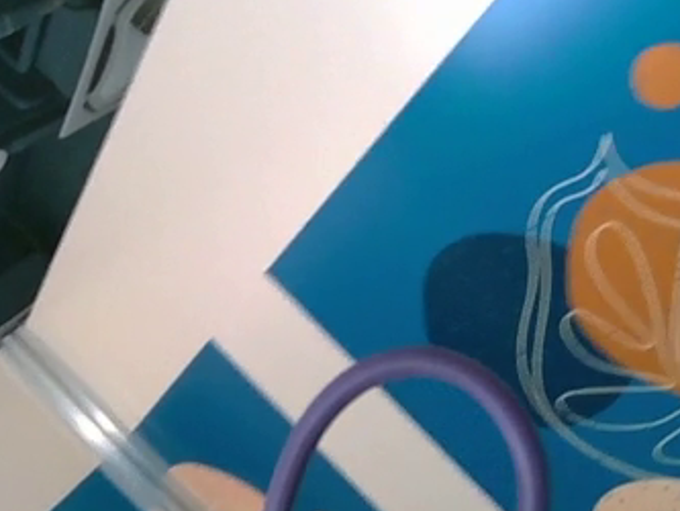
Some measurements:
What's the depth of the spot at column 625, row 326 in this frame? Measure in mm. 531 millimetres
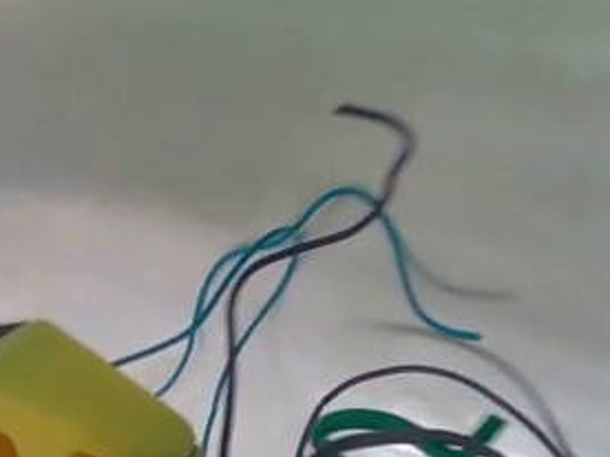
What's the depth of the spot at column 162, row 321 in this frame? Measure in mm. 292 millimetres
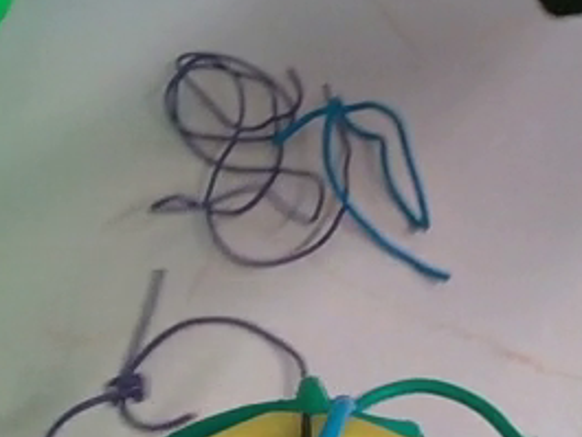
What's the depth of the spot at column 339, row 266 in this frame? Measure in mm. 294 millimetres
